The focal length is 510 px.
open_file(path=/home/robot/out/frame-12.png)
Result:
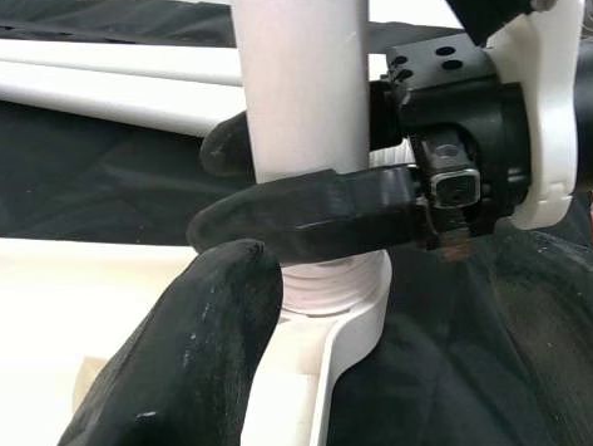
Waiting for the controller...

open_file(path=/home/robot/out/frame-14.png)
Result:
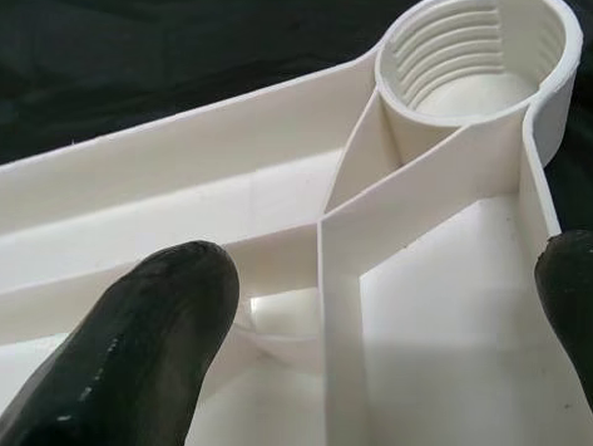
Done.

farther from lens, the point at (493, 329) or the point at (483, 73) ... The point at (483, 73).
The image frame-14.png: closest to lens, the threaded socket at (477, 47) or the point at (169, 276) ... The point at (169, 276).
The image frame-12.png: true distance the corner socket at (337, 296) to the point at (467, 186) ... 6.9 cm.
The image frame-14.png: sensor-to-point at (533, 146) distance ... 12.1 cm.
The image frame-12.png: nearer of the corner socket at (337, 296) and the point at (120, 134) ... The corner socket at (337, 296).
